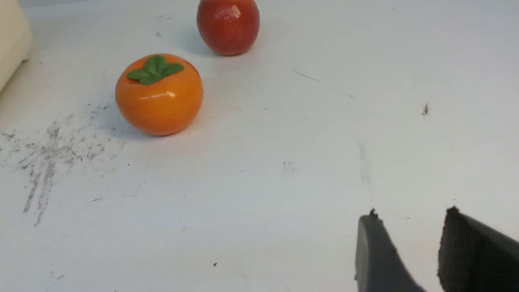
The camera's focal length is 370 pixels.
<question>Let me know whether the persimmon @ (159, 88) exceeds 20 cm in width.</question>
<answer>No.</answer>
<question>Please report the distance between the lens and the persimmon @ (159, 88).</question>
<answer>33.3 cm.</answer>
